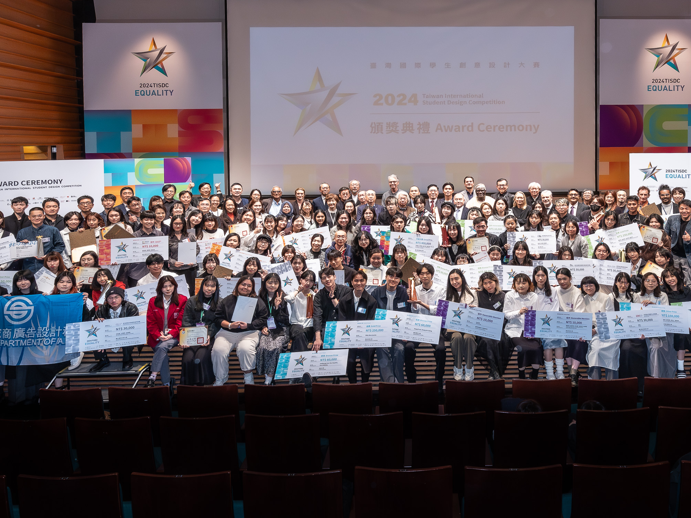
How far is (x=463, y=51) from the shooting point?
12.2m

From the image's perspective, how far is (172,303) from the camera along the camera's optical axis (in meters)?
6.55

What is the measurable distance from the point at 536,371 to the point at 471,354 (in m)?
0.72

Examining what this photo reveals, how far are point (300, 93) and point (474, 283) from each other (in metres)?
7.11

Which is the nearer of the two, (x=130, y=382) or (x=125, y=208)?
(x=130, y=382)

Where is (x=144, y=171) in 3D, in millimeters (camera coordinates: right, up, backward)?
(-3869, 1700, -12100)

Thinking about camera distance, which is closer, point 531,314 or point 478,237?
point 531,314

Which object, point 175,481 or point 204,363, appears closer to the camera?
point 175,481

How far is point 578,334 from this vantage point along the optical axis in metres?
5.81

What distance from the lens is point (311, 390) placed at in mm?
6021

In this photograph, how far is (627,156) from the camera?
40.4 ft

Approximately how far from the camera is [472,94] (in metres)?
12.3

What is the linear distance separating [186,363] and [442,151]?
788 cm

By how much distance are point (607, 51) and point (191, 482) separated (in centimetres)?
1216

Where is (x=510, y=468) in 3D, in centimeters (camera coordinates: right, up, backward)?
(99, -125, -358)

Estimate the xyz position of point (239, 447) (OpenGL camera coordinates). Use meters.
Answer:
(-0.81, -1.45, -4.74)

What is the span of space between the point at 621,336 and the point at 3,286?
682cm

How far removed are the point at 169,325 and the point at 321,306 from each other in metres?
1.60

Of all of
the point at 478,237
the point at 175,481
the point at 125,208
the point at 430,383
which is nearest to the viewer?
the point at 175,481

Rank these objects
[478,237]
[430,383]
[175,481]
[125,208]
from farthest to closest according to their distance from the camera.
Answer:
[125,208]
[478,237]
[430,383]
[175,481]

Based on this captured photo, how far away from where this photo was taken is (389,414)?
4048mm

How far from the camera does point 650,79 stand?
12.2 meters

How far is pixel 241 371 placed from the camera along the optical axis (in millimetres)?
6829
